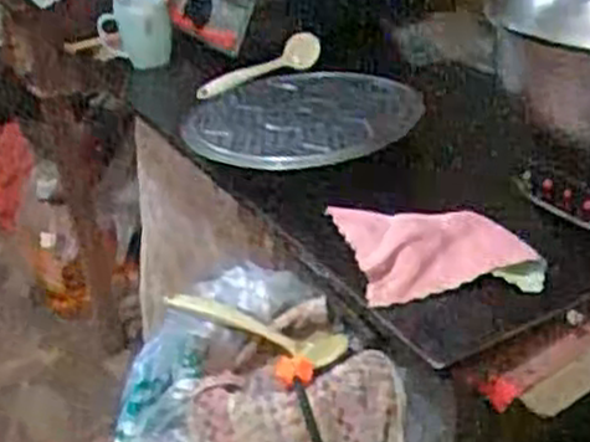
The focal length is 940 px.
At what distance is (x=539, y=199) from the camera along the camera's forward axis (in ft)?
3.27

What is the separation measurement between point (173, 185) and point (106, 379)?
1.948 feet

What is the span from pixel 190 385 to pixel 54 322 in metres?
1.27

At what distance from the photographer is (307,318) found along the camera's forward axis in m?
1.01

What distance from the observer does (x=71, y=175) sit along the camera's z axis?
206.2 centimetres

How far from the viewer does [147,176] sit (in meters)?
1.79

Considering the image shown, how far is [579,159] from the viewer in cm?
95.7

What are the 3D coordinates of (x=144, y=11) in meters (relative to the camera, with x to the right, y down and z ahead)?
(-0.237, -0.331, 1.513)

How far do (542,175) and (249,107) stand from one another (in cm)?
42.9

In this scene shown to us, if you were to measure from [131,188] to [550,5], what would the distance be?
1.25 metres

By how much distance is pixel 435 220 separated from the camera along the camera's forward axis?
0.96 m

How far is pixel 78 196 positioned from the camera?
6.764ft

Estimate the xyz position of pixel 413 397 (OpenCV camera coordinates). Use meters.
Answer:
(0.114, 0.171, 0.904)

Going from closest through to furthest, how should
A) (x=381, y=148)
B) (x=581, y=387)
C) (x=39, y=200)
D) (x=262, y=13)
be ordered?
(x=581, y=387) < (x=381, y=148) < (x=262, y=13) < (x=39, y=200)

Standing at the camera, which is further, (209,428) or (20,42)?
(20,42)

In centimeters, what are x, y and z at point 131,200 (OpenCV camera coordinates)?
(-34.3, -4.2, 199.5)

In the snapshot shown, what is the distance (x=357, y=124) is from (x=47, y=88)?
0.88m

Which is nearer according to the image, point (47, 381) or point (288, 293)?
point (288, 293)

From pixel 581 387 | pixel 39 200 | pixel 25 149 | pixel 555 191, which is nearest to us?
pixel 581 387

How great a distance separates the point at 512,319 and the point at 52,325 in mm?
1431

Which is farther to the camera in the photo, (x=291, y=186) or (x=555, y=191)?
(x=291, y=186)

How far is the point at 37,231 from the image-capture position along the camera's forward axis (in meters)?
2.11

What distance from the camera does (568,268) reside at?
100.2 cm
